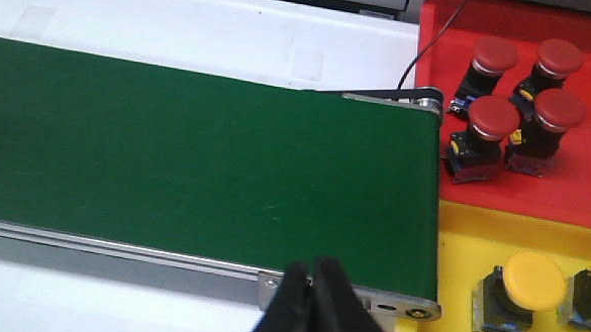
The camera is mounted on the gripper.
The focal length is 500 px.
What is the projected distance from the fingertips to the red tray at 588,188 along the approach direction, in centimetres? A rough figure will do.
30 centimeters

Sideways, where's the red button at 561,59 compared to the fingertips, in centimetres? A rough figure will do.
20 centimeters right

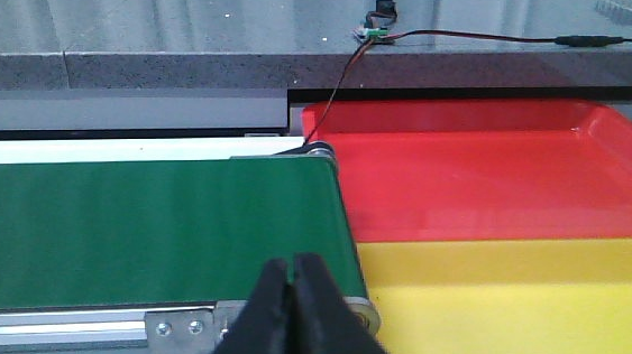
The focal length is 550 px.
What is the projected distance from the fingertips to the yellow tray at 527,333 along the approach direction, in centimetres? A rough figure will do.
18 centimeters

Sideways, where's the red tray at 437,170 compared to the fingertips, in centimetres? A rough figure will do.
14 centimeters right

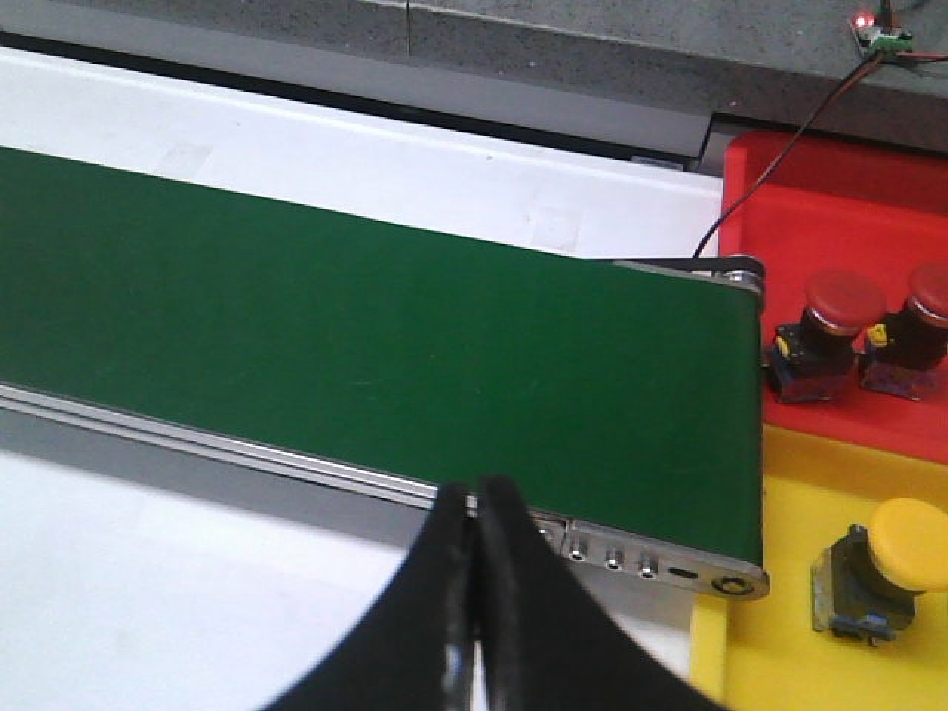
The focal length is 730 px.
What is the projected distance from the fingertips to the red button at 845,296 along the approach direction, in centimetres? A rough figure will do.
25 centimeters

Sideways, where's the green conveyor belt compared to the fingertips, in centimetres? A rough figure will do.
3 centimeters left

